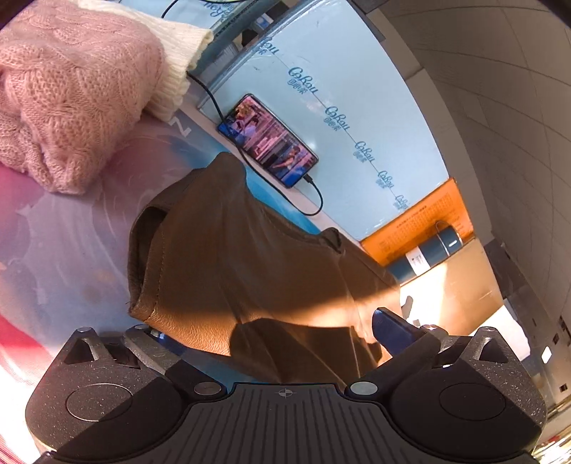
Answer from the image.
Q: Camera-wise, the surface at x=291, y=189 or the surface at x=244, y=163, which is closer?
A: surface at x=244, y=163
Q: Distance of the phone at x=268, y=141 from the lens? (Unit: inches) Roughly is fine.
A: 15
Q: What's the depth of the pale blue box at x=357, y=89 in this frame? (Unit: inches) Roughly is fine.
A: 14
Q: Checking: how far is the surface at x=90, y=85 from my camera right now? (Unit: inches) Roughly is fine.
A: 3
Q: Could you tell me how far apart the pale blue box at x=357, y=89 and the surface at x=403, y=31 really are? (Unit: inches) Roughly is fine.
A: 157
